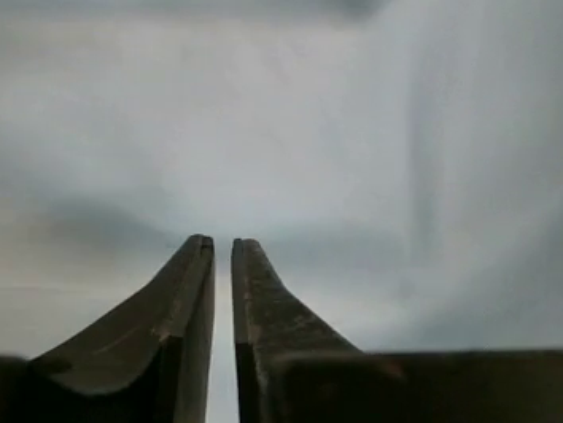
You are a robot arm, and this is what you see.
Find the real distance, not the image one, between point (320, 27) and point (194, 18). 5 cm
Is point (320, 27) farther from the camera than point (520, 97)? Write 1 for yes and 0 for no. 0
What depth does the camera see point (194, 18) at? 21 cm
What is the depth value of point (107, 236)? 23 cm
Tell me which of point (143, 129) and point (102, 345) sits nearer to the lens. point (102, 345)
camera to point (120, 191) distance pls 23 cm
